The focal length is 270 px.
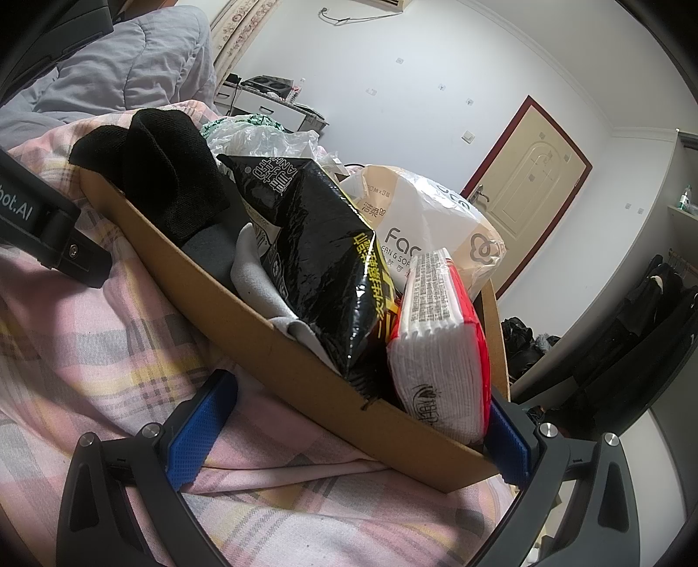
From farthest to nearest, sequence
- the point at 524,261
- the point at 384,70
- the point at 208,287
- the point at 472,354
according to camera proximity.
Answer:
the point at 524,261
the point at 384,70
the point at 208,287
the point at 472,354

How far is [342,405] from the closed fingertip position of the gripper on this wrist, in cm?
3.4

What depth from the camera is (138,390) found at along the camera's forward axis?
79mm

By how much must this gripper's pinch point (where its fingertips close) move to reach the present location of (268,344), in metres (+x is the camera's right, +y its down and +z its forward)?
(-0.030, -0.019, -0.032)

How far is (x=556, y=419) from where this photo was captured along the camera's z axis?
3.332 feet

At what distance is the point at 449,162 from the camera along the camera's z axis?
2.051m

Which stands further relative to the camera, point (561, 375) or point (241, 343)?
point (561, 375)

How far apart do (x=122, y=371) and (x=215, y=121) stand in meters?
0.245

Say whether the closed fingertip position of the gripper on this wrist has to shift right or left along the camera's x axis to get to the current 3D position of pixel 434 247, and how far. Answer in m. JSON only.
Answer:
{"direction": "right", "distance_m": 0.078}

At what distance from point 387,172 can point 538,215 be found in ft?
8.708

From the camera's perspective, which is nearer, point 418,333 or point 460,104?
point 418,333

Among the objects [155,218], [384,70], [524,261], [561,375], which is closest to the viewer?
[155,218]

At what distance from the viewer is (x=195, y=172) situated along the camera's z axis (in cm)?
14.0

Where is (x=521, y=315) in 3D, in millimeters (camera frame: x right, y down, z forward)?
(1594, 150, 2075)

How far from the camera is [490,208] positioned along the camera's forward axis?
2139 mm

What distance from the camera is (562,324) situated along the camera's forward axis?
1.552 m

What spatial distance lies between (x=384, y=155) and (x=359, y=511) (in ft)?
8.128

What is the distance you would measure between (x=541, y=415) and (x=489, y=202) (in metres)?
1.849

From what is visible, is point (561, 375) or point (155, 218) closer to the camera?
point (155, 218)

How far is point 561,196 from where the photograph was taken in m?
1.878

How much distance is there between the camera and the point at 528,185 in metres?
1.942

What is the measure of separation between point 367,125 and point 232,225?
2376 mm

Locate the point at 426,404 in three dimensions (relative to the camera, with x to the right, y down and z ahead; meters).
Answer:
(0.028, 0.036, 0.084)

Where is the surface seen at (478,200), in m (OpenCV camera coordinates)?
(1.205, -0.891, 2.136)

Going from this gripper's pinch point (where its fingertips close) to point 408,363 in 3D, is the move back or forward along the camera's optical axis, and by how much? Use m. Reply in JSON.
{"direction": "back", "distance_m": 0.049}

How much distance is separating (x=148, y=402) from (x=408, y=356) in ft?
0.323

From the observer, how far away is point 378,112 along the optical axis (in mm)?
1950
